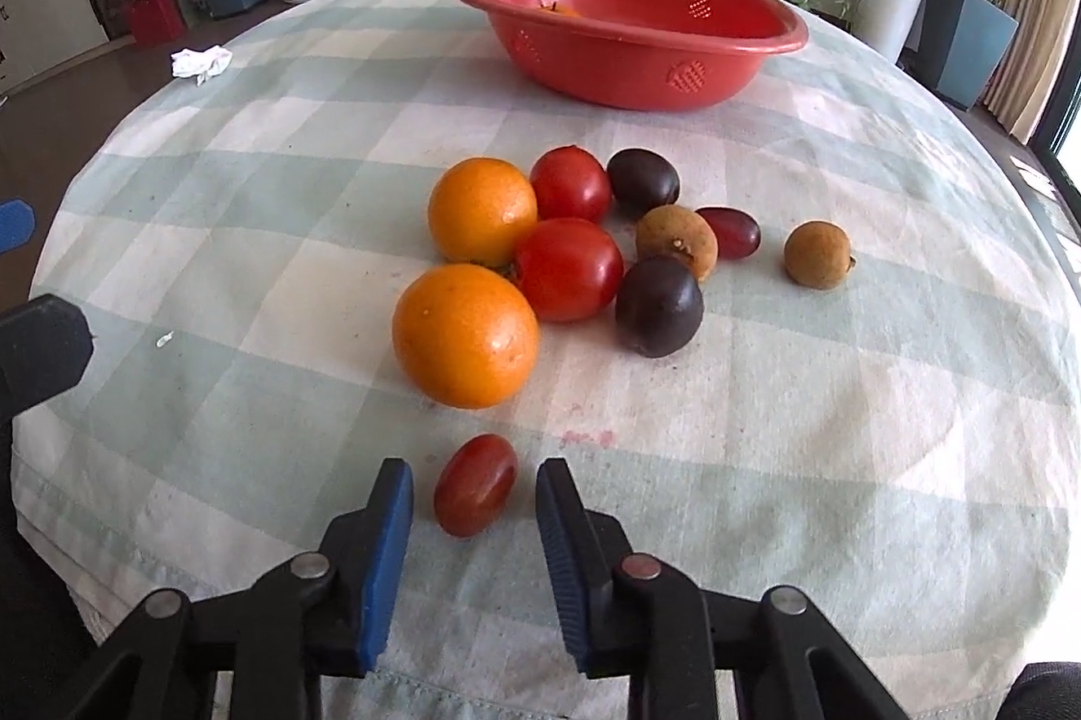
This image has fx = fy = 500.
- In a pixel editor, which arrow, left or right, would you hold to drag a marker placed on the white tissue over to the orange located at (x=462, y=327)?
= right
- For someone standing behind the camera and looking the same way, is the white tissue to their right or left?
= left
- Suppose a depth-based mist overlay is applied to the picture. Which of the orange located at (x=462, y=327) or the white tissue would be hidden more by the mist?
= the white tissue
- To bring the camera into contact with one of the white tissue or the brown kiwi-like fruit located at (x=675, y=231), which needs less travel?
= the brown kiwi-like fruit
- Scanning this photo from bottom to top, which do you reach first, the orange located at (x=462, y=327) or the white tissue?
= the orange
